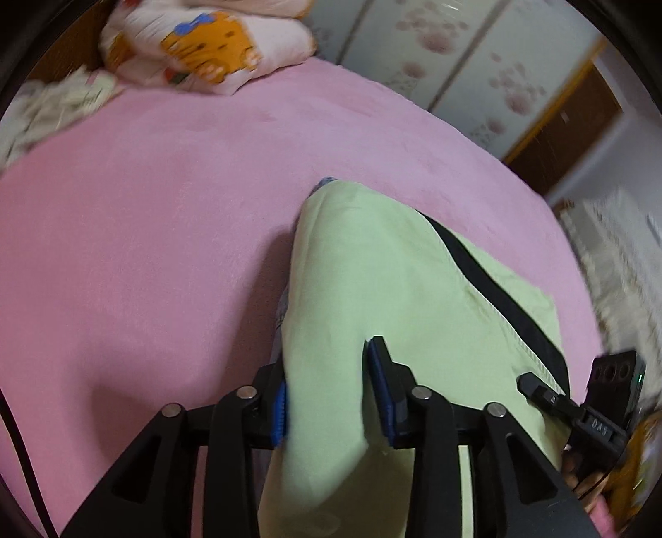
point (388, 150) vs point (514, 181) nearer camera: Point (388, 150).
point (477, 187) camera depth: 518 millimeters.
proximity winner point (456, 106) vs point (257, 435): Point (257, 435).
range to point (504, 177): 735 millimeters.
